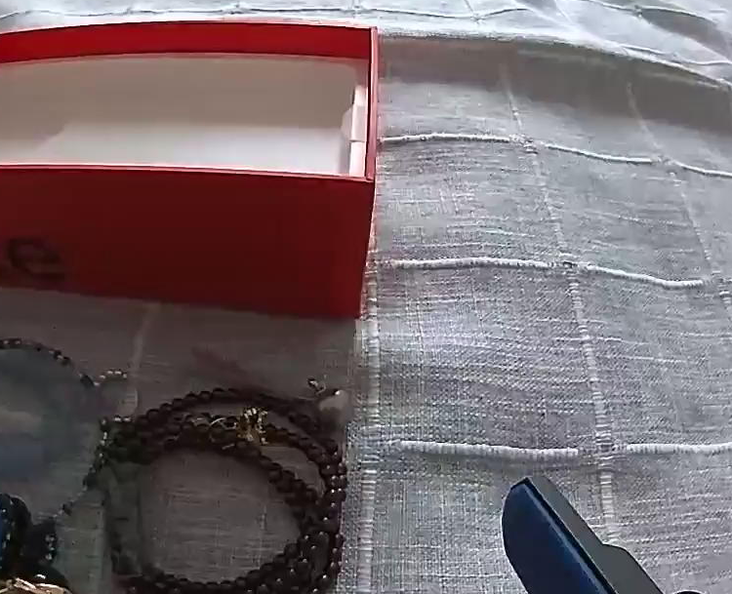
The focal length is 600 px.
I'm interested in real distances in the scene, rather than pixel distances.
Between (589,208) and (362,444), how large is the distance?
0.138m

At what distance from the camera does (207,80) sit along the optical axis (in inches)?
8.00

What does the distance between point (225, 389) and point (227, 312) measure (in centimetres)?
2.8

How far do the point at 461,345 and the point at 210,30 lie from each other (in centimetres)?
14.5

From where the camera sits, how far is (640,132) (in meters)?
0.273

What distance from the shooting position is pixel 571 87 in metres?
0.285

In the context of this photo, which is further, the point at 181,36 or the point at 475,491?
the point at 181,36

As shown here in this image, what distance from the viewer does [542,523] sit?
9.9 centimetres

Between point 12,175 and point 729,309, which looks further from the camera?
point 729,309

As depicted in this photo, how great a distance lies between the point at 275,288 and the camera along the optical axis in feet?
0.594

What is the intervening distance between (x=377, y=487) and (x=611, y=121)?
21.8 cm

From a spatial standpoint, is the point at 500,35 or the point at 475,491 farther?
the point at 500,35

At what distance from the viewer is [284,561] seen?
0.141 m

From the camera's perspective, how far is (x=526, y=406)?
0.579ft

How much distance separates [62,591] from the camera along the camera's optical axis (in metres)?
0.124

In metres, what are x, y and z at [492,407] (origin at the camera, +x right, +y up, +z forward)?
(0.038, -0.032, 0.175)

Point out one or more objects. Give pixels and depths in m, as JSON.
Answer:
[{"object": "red box", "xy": [136, 230], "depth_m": 0.163}]

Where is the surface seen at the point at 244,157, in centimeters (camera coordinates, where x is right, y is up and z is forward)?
(-3.7, 4.4, 18.1)
